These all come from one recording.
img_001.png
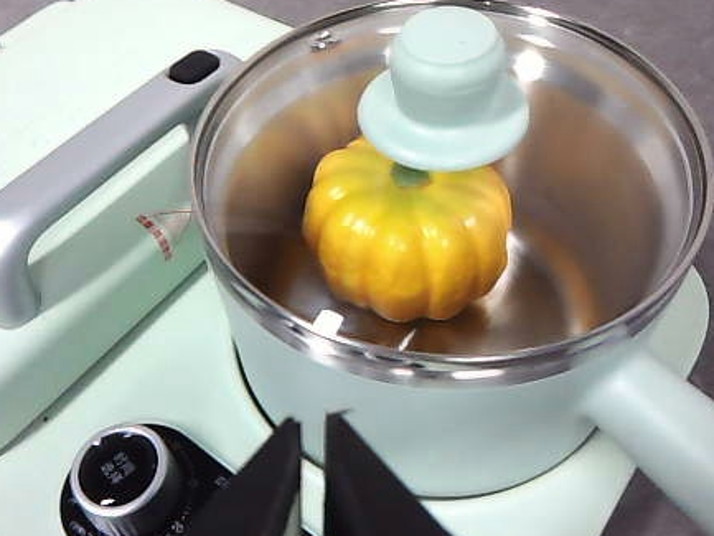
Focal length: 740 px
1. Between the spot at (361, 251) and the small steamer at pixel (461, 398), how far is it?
About 8.8 cm
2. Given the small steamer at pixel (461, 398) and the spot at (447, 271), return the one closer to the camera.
The small steamer at pixel (461, 398)
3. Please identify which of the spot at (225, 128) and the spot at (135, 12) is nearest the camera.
The spot at (225, 128)
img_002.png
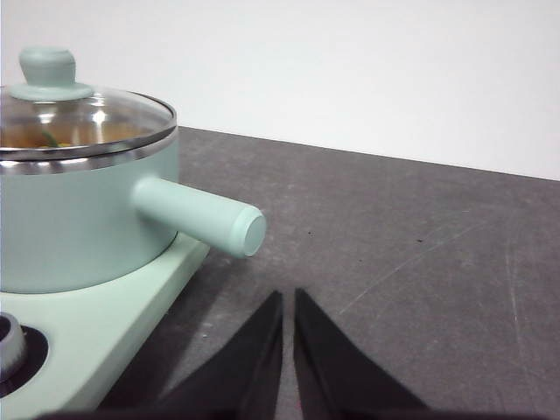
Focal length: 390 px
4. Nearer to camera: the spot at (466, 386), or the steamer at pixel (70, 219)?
The steamer at pixel (70, 219)
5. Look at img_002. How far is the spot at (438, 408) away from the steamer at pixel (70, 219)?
About 26.1 cm
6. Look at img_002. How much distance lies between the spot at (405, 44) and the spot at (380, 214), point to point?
About 31.5 cm
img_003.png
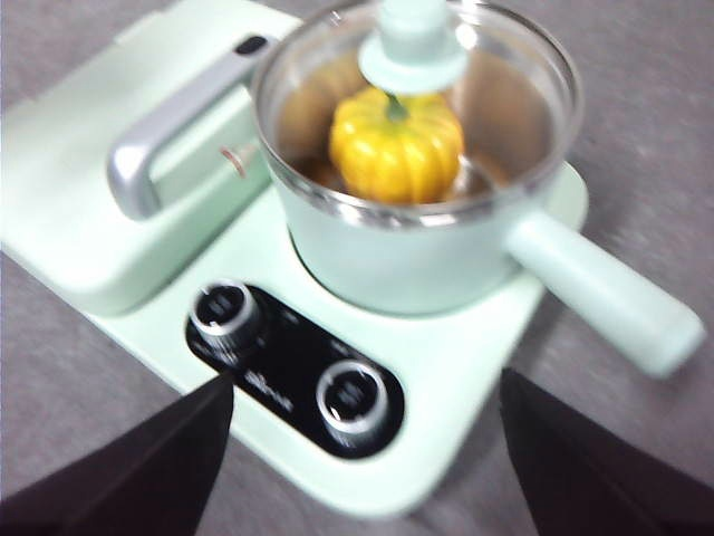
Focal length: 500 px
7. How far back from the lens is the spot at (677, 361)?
About 19.8 cm
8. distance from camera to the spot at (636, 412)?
About 30.0 cm
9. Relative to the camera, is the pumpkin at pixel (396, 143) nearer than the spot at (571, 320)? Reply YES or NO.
YES
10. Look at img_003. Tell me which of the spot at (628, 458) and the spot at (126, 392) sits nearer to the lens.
The spot at (628, 458)
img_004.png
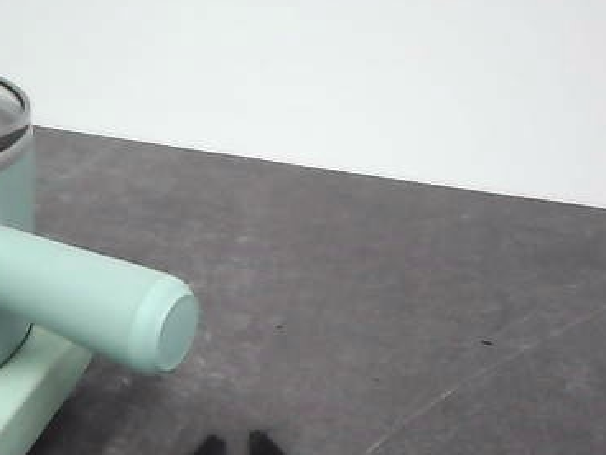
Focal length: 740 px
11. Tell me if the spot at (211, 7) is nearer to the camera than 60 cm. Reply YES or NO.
NO
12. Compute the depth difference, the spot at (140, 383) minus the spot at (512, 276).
About -18.8 cm
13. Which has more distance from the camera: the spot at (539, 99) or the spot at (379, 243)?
The spot at (539, 99)
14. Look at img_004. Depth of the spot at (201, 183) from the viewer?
About 66.5 cm
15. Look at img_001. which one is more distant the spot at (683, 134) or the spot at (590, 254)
The spot at (590, 254)
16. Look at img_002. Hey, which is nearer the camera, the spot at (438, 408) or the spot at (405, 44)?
The spot at (438, 408)
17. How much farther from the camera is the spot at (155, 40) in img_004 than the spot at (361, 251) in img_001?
45.2 cm
